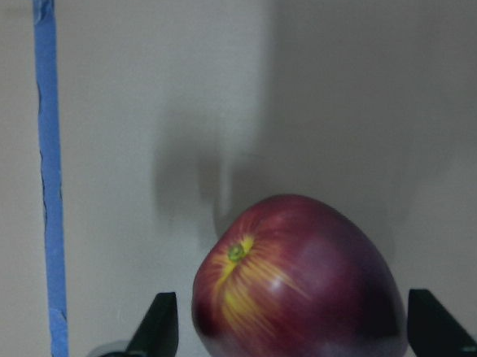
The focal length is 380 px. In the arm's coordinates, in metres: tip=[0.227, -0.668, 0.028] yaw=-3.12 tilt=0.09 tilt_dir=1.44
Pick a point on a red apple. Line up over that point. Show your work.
Red apple: at (294, 283)
Going straight down, the gripper lands at: (290, 298)
Offset right in the image ≈ 0.000 m
Offset up in the image ≈ 0.023 m
Image right, in the arm's axes = (cos(yaw), sin(yaw)) = (cos(-3.12), sin(-3.12)) = (-1.000, -0.022)
Image up, in the arm's axes = (-sin(yaw), cos(yaw)) = (0.022, -1.000)
Move = offset right × image right + offset up × image up = 0.000 × (-1.000, -0.022) + 0.023 × (0.022, -1.000) = (0.001, -0.023) m
New position = tip + move = (0.227, -0.668) + (0.001, -0.023) = (0.228, -0.691) m
Length of the move = √(0.001² + (-0.023)²) = 0.023 m
Already lined up (within 0.02 m)? 0.023 ≥ 0.02, so no
